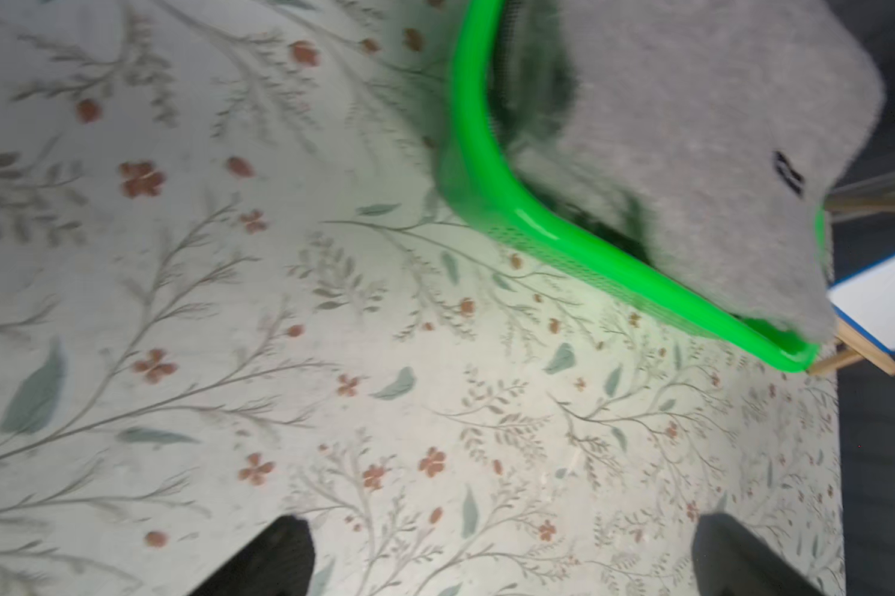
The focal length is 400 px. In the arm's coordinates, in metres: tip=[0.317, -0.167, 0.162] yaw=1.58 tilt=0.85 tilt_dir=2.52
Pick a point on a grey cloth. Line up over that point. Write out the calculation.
Grey cloth: pixel (724, 107)
Where the gripper would land: (342, 450)
Error right in the picture ≈ 0.192 m
Error up in the picture ≈ 0.193 m
Picture right, in the arm's axes = (cos(yaw), sin(yaw)) = (cos(1.58), sin(1.58)) = (-0.009, 1.000)
Picture up, in the arm's axes = (-sin(yaw), cos(yaw)) = (-1.000, -0.009)
Move = error right × picture right + error up × picture up = 0.192 × (-0.009, 1.000) + 0.193 × (-1.000, -0.009) = (-0.195, 0.190) m
Target = tip + move = (0.317, -0.167) + (-0.195, 0.190) = (0.122, 0.023) m
Length of the move = √((-0.195)² + 0.190²) = 0.272 m
Already lined up (within 0.02 m)? 0.272 ≥ 0.02, so no
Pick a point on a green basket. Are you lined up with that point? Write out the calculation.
Green basket: pixel (480, 185)
Where the gripper would land: (342, 450)
Error right in the picture ≈ 0.029 m
Error up in the picture ≈ 0.113 m
Picture right, in the arm's axes = (cos(yaw), sin(yaw)) = (cos(1.58), sin(1.58)) = (-0.009, 1.000)
Picture up, in the arm's axes = (-sin(yaw), cos(yaw)) = (-1.000, -0.009)
Move = error right × picture right + error up × picture up = 0.029 × (-0.009, 1.000) + 0.113 × (-1.000, -0.009) = (-0.113, 0.028) m
Target = tip + move = (0.317, -0.167) + (-0.113, 0.028) = (0.204, -0.139) m
Length of the move = √((-0.113)² + 0.028²) = 0.116 m
Lined up (within 0.02 m)? 0.116 ≥ 0.02, so no
